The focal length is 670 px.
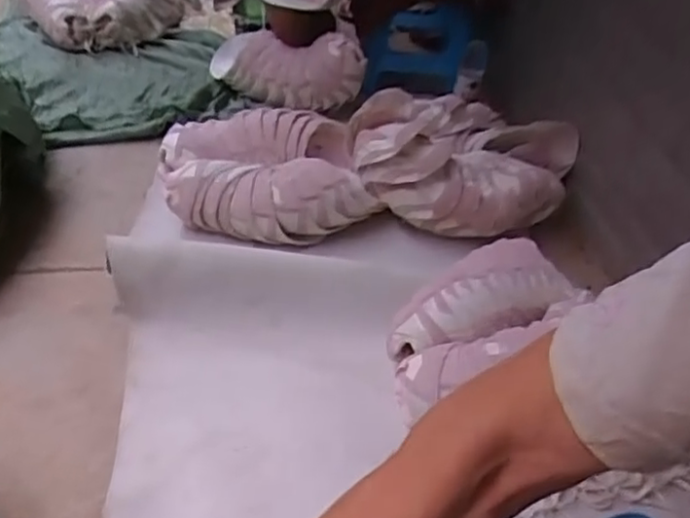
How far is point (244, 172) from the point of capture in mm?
1302

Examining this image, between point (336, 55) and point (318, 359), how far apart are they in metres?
0.855

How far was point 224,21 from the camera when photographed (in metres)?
2.088

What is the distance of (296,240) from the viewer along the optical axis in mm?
1296

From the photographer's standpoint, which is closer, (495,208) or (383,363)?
(383,363)

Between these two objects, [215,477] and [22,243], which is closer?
[215,477]

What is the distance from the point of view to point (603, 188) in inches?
51.56

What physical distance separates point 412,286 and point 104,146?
887 millimetres

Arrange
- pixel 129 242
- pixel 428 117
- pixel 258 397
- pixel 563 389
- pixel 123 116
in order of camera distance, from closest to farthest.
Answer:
pixel 563 389 → pixel 258 397 → pixel 129 242 → pixel 428 117 → pixel 123 116

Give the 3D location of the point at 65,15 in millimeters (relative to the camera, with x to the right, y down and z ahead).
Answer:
(-848, -740, 2033)

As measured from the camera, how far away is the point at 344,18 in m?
1.940

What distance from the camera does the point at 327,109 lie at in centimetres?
169.4

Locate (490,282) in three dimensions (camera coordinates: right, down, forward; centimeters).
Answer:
(22.1, 3.6, 101.3)

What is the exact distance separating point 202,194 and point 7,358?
451mm

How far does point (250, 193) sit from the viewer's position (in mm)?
1280

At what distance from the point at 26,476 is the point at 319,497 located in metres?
0.399

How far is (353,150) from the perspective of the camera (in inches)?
55.00

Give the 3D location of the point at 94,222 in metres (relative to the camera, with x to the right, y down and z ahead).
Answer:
(-0.516, -0.075, 1.383)

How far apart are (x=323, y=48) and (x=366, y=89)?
0.200 m

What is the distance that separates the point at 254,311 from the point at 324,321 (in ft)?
0.378

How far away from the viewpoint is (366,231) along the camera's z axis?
131.5 centimetres

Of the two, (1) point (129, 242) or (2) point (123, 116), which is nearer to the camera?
(1) point (129, 242)

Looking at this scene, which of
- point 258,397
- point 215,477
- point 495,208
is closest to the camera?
point 215,477
